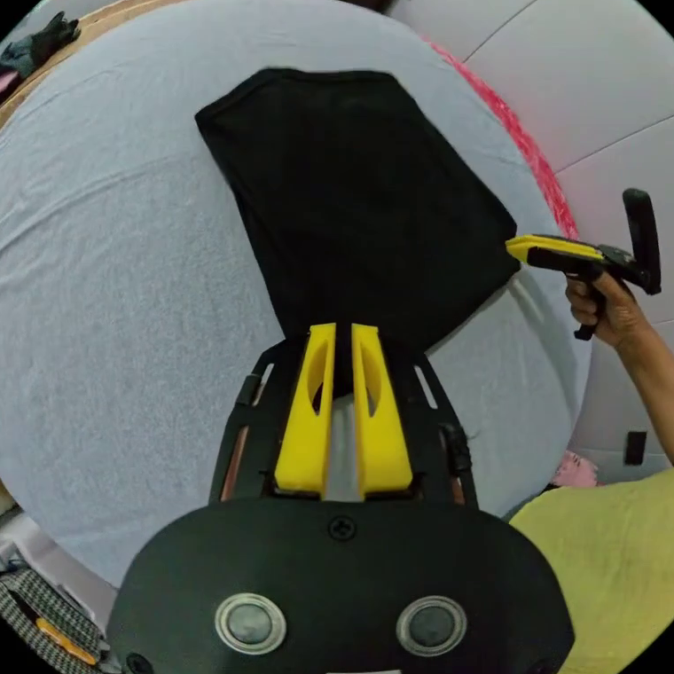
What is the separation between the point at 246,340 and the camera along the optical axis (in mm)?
187

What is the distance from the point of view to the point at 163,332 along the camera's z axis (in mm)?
164

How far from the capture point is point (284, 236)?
0.640 ft

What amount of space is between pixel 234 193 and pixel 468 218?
284 millimetres

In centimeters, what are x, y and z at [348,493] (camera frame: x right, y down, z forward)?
(1.0, 14.1, 20.0)

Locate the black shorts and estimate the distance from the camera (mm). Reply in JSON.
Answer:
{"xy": [356, 201], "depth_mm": 221}

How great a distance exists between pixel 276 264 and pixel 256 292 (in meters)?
0.03

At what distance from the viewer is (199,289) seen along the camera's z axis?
0.18 m

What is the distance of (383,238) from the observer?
0.23 m

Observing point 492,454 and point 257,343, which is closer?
point 257,343

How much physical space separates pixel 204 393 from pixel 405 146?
345 millimetres

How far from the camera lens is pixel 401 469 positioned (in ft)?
0.21

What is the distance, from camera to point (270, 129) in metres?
0.18

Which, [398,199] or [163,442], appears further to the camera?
[398,199]

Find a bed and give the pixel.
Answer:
(90, 299)

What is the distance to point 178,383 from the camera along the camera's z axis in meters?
0.17

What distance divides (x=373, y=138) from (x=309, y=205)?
0.13 metres

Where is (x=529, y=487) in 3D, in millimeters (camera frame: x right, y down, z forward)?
(342, 272, 316)
